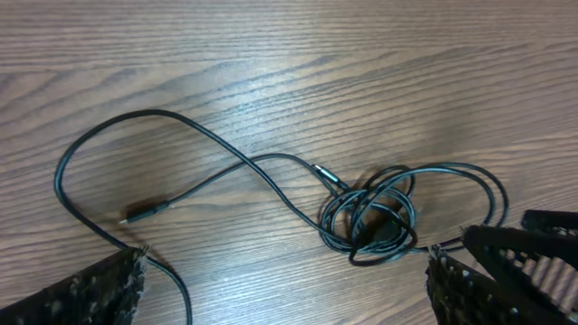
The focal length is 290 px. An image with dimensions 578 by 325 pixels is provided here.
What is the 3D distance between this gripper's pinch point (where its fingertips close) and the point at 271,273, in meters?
0.22

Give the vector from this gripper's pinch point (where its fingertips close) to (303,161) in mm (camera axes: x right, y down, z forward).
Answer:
(14, -36, 190)

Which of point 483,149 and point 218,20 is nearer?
point 218,20

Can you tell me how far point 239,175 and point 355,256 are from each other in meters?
0.16

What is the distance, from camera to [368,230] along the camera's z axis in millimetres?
311

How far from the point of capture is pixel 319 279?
311 mm

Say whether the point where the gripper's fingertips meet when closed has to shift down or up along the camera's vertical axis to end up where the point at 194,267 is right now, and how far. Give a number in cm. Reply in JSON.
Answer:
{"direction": "down", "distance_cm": 6.4}

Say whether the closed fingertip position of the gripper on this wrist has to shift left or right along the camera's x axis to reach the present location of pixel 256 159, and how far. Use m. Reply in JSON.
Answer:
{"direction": "left", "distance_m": 0.030}

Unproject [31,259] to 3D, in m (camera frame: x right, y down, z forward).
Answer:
(-0.211, 0.079, 0.237)

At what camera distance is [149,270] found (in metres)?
0.26

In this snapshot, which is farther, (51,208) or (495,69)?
(495,69)

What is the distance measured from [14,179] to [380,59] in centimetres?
34.4

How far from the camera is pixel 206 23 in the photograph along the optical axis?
0.26 meters

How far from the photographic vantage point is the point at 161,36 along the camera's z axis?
24.9cm

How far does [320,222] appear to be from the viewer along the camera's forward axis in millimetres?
305

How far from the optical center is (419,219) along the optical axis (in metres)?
0.34

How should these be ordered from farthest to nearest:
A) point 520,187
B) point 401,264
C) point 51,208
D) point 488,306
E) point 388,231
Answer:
1. point 520,187
2. point 401,264
3. point 388,231
4. point 51,208
5. point 488,306

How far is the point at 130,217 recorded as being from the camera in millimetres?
248

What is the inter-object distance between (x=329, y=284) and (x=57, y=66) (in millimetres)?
319

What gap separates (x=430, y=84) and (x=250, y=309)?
0.31 m

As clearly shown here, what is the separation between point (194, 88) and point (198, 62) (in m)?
0.02

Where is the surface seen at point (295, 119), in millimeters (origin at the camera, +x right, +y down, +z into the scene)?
(6, -43, 288)

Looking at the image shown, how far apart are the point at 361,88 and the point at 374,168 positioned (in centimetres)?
8.5

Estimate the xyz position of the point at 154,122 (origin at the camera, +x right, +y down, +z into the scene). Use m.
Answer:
(-0.117, -0.035, 0.253)

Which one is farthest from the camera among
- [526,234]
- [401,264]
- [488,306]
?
[401,264]

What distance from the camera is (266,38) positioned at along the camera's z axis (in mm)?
273

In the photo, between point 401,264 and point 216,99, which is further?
point 401,264
